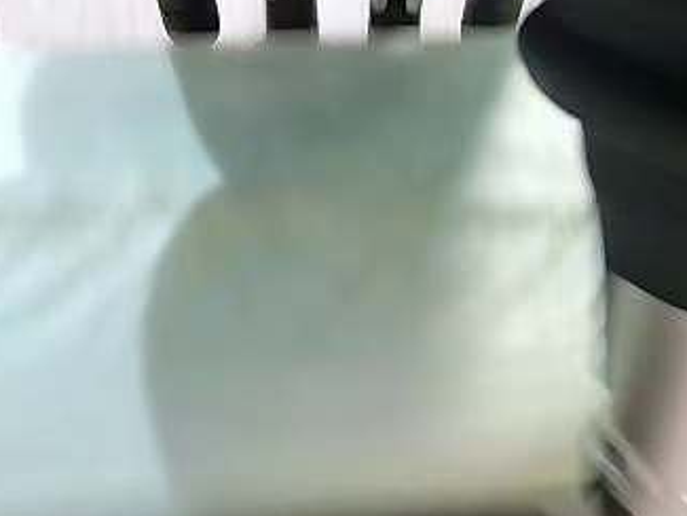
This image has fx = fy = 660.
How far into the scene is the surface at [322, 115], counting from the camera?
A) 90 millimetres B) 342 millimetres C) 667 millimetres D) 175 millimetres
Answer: A)
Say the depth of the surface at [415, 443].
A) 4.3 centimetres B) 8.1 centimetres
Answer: B)
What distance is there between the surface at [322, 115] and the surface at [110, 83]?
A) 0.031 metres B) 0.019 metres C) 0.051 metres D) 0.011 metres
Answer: A)
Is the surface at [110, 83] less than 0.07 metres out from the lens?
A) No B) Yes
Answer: A)
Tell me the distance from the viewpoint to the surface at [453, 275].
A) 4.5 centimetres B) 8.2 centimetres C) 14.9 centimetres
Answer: B)
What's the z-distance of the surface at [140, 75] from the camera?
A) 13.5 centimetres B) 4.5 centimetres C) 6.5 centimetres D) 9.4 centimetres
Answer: D)
